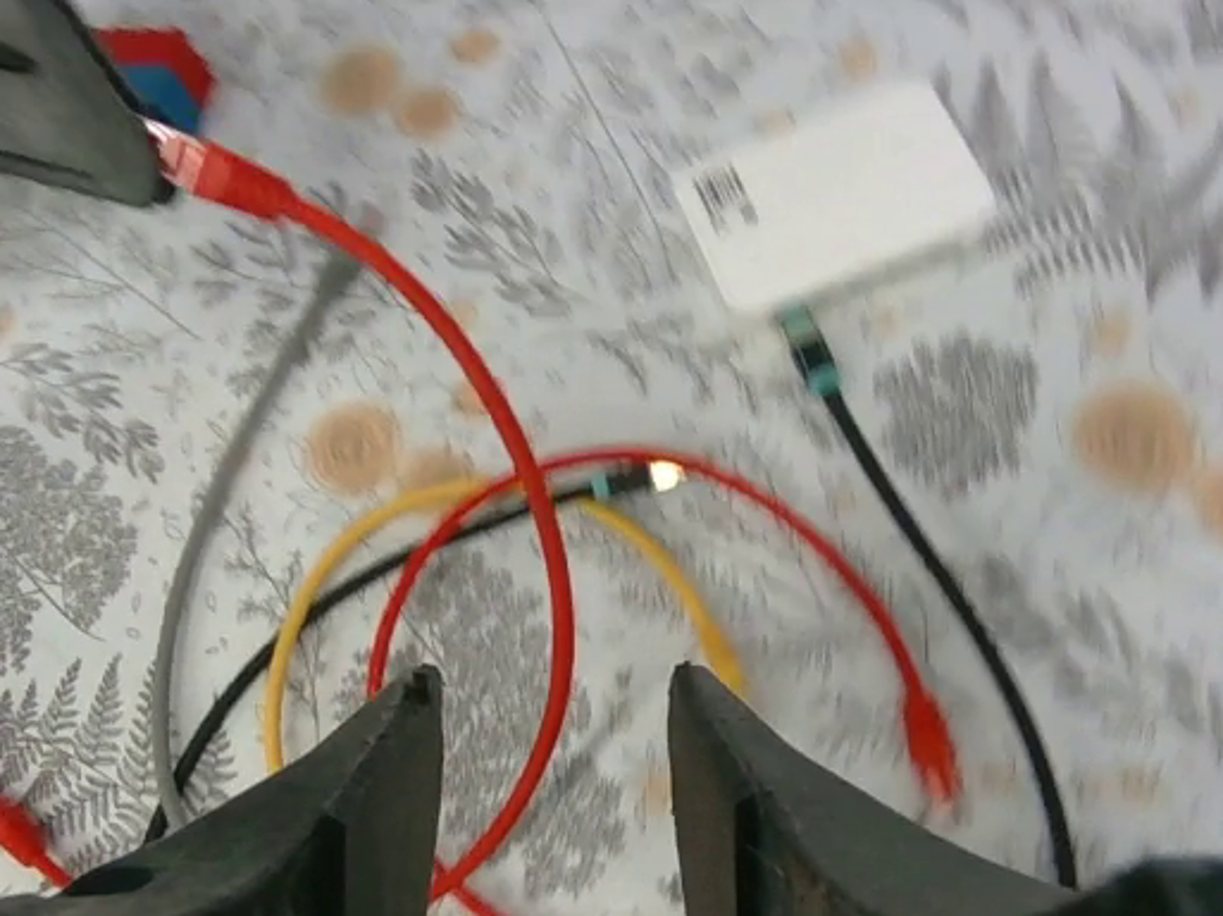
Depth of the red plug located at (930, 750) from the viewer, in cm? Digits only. 33.1
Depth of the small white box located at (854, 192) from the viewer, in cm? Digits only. 38.0
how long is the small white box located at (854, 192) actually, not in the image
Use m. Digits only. 0.103
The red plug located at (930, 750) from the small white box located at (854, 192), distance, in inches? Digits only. 8.0
